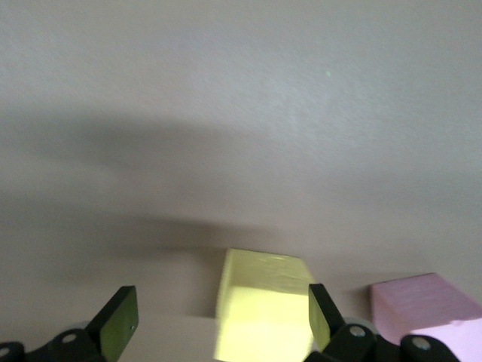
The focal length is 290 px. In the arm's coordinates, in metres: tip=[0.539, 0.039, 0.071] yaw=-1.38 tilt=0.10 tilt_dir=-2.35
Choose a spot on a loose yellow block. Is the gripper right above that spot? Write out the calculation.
Loose yellow block: at (264, 301)
Spot straight below the gripper: (223, 236)
Error right in the image: about 0.026 m
Error up in the image: about -0.019 m
Image right, in the arm's axes = (cos(yaw), sin(yaw)) = (cos(-1.38), sin(-1.38)) = (0.190, -0.982)
Image up, in the arm's axes = (-sin(yaw), cos(yaw)) = (0.982, 0.190)
Move = error right * image right + error up * image up = 0.026 * (0.190, -0.982) + (-0.019) * (0.982, 0.190) = (-0.014, -0.029) m
Target = tip + move = (0.539, 0.039) + (-0.014, -0.029) = (0.525, 0.010) m
Distance to move = sqrt((-0.014)^2 + (-0.029)^2) = 0.032 m
Lined up (within 0.02 m)? 0.032 >= 0.02, so no
